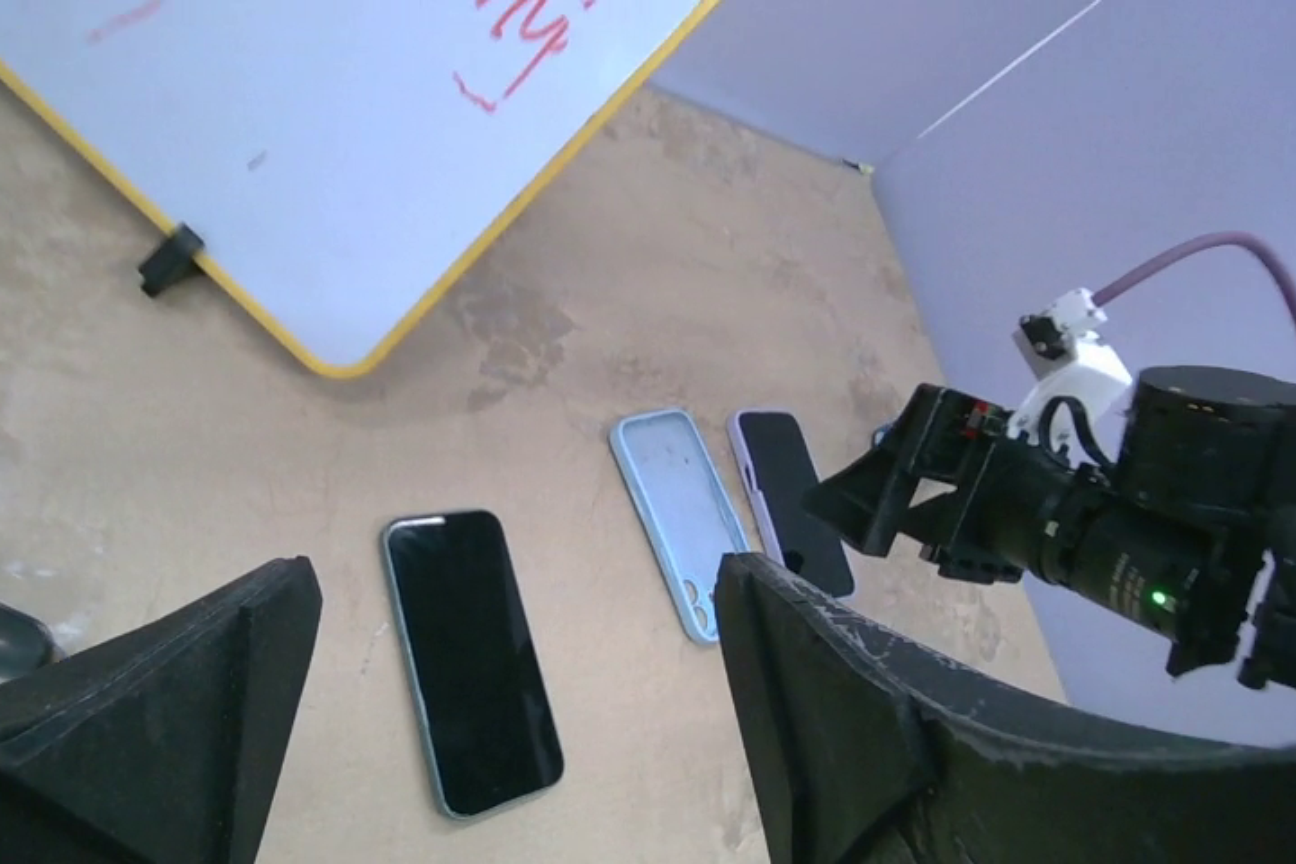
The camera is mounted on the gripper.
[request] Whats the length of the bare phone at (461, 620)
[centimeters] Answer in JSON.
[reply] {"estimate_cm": 14.4}
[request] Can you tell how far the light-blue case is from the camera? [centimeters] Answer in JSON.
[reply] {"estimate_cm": 52.1}
